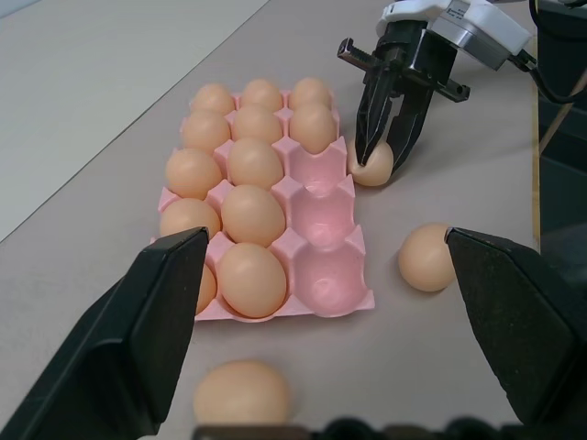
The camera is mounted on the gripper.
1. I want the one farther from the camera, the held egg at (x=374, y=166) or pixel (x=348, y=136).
pixel (x=348, y=136)
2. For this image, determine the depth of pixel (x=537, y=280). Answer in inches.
2.7 inches
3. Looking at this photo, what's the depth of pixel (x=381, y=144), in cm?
27.2 centimeters
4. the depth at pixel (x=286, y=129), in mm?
293 millimeters
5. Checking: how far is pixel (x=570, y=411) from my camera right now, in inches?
2.5 inches
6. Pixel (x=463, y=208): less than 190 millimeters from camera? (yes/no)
no
